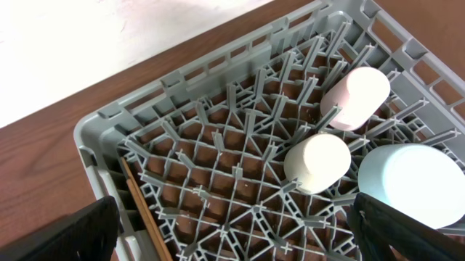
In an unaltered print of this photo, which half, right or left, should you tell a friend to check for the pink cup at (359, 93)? right
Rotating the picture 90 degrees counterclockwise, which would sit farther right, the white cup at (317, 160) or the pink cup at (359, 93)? the white cup
